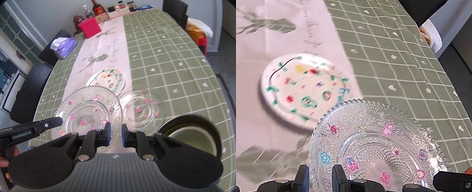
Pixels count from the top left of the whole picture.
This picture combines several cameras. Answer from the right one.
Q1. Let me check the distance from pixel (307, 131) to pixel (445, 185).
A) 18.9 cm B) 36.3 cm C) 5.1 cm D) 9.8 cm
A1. A

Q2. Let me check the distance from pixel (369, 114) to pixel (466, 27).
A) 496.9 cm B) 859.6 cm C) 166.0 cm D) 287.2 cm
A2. D

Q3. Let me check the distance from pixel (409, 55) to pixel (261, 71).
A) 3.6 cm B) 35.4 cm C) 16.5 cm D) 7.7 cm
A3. B

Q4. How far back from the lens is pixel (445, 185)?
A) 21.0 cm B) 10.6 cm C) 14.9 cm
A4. A

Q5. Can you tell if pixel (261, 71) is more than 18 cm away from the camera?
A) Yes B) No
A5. A

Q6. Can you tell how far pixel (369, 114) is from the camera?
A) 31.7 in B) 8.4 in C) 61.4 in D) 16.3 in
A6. B

